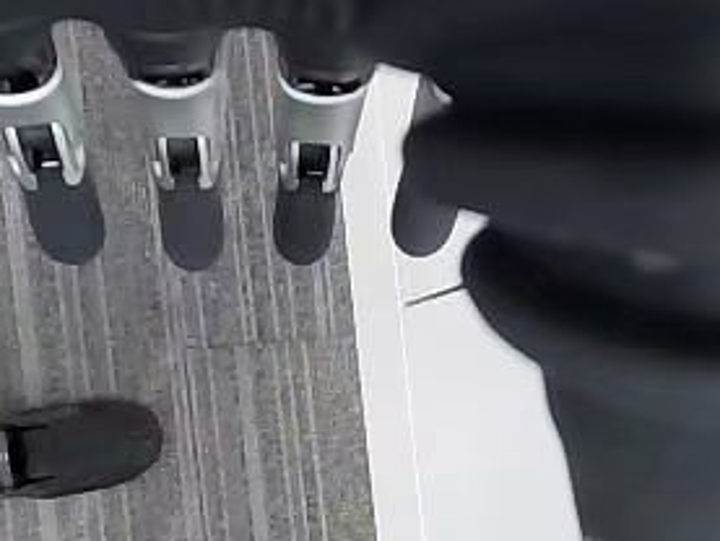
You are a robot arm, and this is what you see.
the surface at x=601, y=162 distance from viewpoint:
6.3 centimeters
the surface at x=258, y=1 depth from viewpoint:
9.0 centimeters
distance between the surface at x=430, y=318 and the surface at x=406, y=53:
44.6 centimeters
